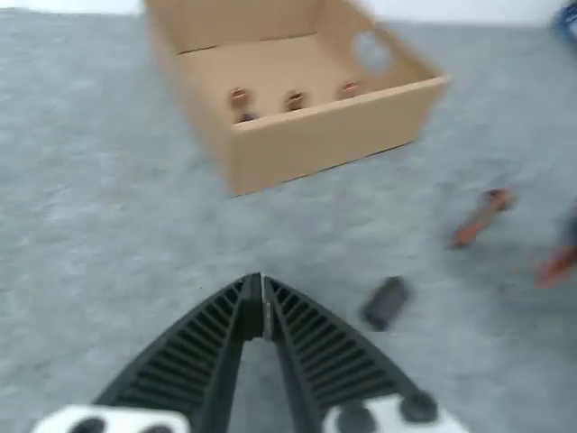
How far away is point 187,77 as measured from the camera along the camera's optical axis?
285 mm

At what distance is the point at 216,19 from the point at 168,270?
0.846 ft

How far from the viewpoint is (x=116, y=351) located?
0.23 metres

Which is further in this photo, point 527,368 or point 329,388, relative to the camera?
point 527,368

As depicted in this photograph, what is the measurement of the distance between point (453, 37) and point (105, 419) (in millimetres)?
568

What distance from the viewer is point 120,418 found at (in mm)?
72

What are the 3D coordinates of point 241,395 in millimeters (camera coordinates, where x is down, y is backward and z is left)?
(97, -222, 25)

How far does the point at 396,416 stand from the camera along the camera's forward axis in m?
0.07

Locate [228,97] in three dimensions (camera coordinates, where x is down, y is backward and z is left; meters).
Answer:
(-0.107, -0.366, 0.053)

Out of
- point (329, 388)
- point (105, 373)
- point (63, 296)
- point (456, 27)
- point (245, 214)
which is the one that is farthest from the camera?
point (456, 27)

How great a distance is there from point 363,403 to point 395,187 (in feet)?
0.91

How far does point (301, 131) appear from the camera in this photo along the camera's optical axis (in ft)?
0.93

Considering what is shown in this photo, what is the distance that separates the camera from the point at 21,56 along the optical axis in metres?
0.36

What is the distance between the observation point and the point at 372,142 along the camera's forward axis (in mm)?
340

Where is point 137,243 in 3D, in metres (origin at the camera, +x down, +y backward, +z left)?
(0.017, -0.267, 0.098)

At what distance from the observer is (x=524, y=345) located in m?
0.27

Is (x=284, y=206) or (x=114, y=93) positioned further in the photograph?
(x=114, y=93)

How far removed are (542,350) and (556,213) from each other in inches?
5.39

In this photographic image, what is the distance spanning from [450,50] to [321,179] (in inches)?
11.37

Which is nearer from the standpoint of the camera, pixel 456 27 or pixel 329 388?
pixel 329 388

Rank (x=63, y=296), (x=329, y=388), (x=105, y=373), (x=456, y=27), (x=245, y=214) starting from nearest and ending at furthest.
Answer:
(x=329, y=388)
(x=105, y=373)
(x=63, y=296)
(x=245, y=214)
(x=456, y=27)

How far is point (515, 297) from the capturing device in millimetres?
290

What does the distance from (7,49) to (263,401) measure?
14.65 inches
